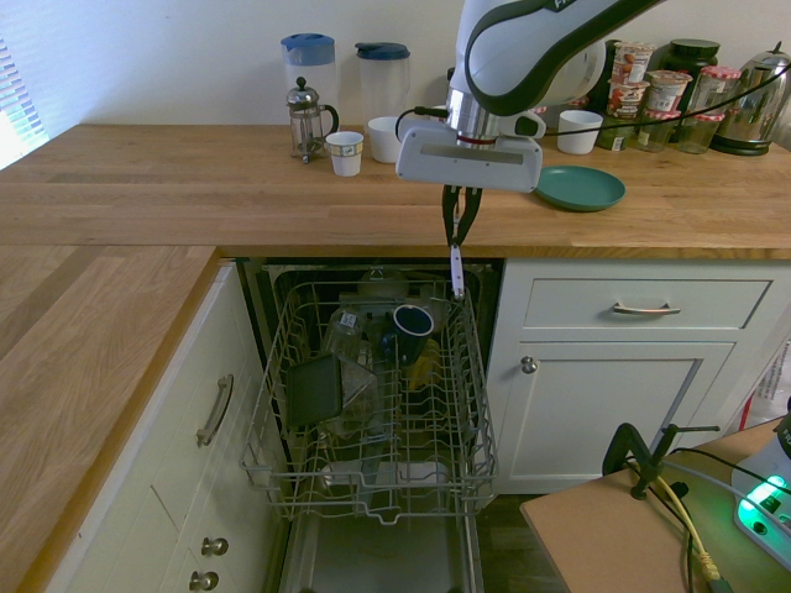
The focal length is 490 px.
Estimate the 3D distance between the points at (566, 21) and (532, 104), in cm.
8.3
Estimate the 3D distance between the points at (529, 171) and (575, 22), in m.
0.256
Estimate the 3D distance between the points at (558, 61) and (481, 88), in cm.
7.6
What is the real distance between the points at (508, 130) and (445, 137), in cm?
8.1
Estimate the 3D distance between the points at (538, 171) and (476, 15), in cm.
21.3
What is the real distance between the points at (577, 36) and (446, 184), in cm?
28.4
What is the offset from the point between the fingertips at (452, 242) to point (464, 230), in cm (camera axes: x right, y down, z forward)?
1.4, -1.6, -2.3
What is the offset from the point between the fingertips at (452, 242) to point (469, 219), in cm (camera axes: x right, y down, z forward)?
2.0, -3.1, -3.3
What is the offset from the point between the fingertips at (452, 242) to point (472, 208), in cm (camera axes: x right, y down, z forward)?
2.4, -4.6, -4.2
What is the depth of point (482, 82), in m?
0.489
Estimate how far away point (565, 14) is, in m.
0.432
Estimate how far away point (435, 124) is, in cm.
65.4
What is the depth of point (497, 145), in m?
0.655
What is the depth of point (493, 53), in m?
0.471
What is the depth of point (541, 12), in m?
0.443
